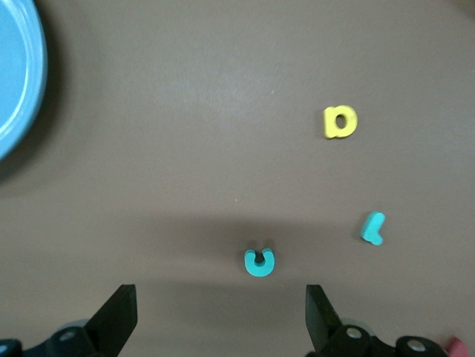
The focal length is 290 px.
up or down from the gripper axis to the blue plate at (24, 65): Up.
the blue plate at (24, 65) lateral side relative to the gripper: Left.
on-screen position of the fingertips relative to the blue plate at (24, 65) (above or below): Below.
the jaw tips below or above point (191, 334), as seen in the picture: Above.
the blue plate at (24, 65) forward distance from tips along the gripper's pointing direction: 6.3 cm.
